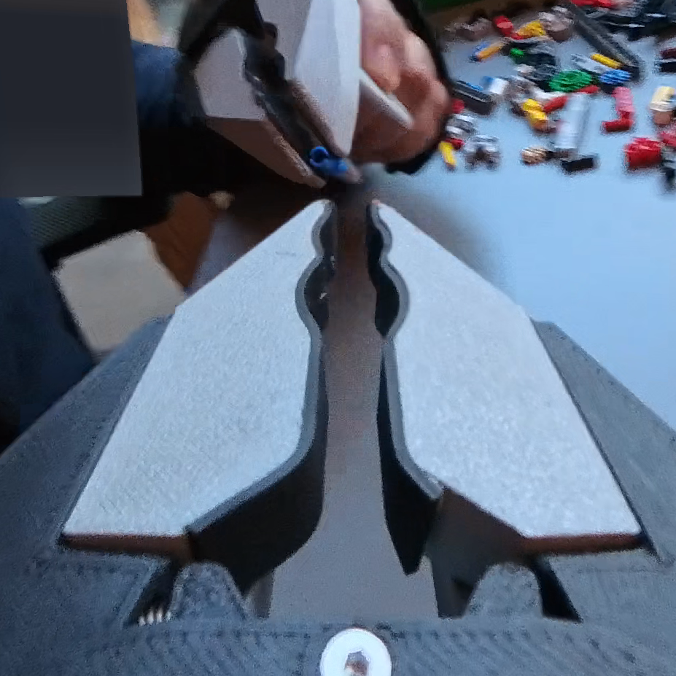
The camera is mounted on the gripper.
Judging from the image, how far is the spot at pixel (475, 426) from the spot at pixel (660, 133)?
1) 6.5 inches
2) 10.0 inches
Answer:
2
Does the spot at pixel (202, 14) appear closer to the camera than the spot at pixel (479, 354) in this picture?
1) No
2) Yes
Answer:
1
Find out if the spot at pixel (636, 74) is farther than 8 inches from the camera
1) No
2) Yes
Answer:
2
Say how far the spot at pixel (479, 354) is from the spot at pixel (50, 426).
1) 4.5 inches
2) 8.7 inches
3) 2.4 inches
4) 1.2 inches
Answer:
3
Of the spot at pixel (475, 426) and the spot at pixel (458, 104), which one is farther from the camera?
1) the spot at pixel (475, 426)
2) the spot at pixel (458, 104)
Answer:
2
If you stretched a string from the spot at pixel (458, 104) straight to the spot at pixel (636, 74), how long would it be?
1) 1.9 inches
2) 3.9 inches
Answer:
2
